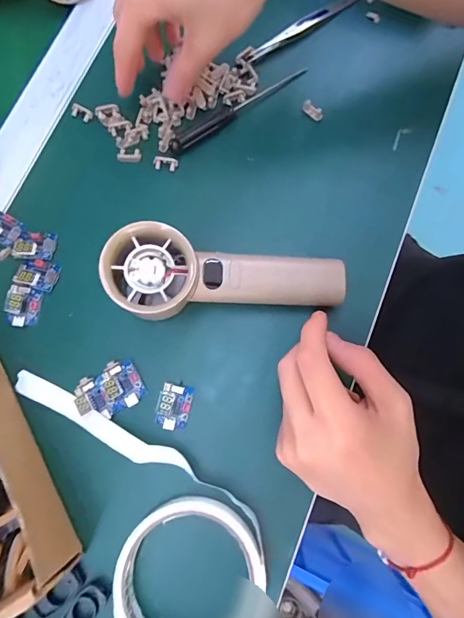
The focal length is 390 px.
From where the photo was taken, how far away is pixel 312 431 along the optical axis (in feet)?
0.71

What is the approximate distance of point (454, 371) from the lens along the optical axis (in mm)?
370

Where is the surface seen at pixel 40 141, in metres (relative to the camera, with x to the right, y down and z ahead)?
(-0.160, -0.141, 0.328)

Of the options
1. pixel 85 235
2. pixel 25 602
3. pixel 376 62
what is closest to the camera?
pixel 25 602

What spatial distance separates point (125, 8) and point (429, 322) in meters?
0.37

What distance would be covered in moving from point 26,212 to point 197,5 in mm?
199

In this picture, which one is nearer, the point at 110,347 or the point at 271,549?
the point at 271,549

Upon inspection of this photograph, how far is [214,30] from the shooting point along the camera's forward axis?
24.2cm

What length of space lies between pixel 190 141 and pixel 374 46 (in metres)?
0.19

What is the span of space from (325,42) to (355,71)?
0.126 ft

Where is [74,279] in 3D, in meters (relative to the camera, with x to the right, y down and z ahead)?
(-0.121, -0.023, 0.304)

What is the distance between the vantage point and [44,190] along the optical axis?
0.32 m

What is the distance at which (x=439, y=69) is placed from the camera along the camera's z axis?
0.34 m

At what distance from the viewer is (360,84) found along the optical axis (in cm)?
34.9

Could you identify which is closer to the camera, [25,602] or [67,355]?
[25,602]

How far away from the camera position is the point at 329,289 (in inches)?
10.57

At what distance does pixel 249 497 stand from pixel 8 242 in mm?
262

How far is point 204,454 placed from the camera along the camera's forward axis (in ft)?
0.91

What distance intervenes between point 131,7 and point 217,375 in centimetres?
24.8

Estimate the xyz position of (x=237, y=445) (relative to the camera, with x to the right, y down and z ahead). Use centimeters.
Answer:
(0.4, 9.6, 28.0)

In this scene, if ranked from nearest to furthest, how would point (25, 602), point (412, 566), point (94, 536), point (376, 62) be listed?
1. point (25, 602)
2. point (412, 566)
3. point (94, 536)
4. point (376, 62)

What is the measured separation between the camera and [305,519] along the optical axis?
0.28m

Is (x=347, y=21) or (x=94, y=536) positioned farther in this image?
(x=347, y=21)
